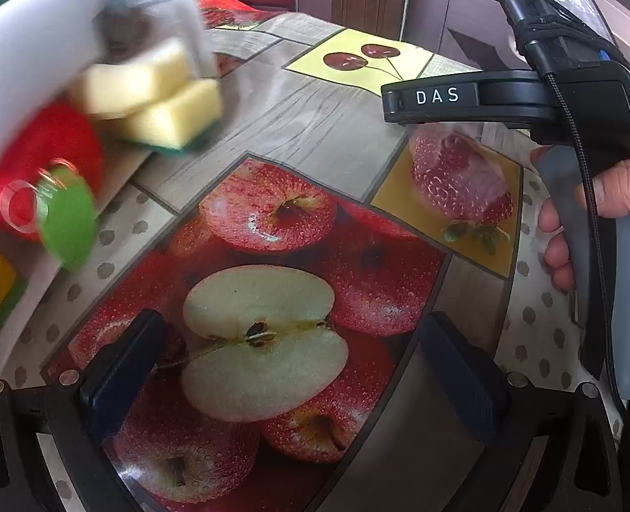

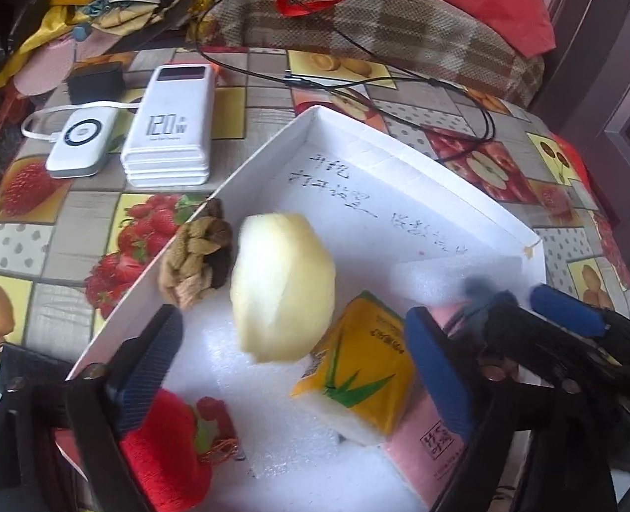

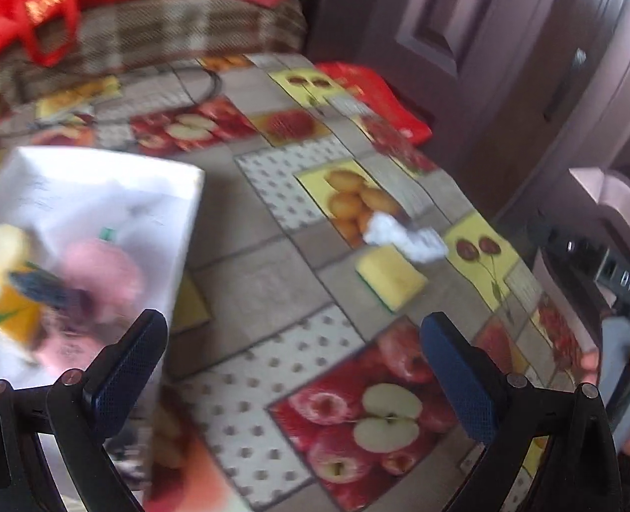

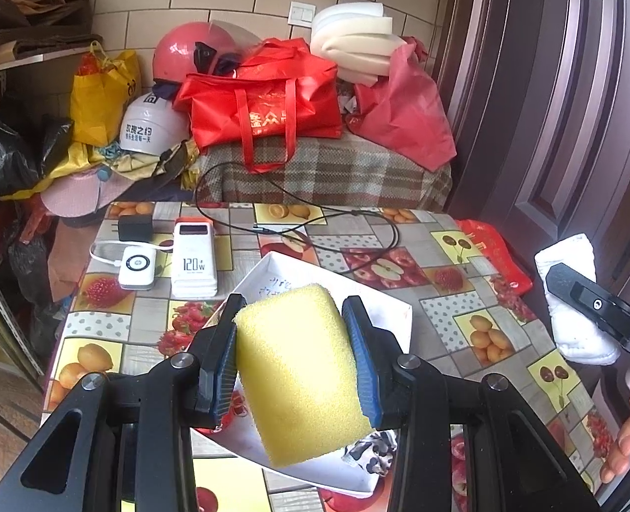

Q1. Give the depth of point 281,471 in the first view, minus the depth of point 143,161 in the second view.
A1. -11.0 cm

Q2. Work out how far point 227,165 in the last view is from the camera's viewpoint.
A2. Approx. 71.9 cm

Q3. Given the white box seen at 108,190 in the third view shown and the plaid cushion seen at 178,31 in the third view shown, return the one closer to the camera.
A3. The white box

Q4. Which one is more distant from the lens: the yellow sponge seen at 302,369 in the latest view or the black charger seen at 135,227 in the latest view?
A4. The black charger

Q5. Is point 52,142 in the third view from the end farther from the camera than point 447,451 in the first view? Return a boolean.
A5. True

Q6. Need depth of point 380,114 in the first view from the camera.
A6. Approx. 18.7 cm

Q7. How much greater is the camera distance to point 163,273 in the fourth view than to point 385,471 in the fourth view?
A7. Approx. 20.7 cm

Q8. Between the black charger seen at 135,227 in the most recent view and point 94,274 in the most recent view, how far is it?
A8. Approx. 11.6 cm

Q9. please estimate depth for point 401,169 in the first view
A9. Approx. 16.1 cm

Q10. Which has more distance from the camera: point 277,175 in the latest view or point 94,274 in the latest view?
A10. Point 277,175 in the latest view

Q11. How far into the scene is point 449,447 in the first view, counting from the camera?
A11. Approx. 9.0 cm

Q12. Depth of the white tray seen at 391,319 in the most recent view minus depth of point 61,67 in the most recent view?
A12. Approx. -11.0 cm

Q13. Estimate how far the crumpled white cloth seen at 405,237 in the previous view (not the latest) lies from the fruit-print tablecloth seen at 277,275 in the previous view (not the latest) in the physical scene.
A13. Approx. 13.2 cm

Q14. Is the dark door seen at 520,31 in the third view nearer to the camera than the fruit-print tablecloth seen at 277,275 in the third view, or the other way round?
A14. The fruit-print tablecloth

